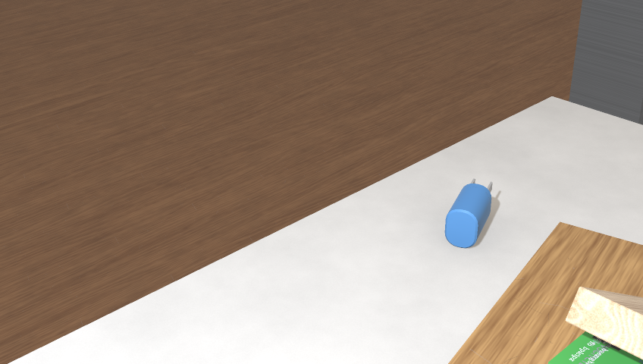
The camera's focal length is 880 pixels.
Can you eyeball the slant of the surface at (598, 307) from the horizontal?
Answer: approximately 59 degrees
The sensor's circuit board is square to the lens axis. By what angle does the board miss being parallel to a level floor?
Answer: approximately 62 degrees
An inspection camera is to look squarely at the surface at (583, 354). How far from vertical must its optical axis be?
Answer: approximately 0 degrees
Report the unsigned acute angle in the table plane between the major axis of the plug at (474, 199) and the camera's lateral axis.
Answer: approximately 67 degrees
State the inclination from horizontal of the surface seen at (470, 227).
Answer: approximately 90 degrees
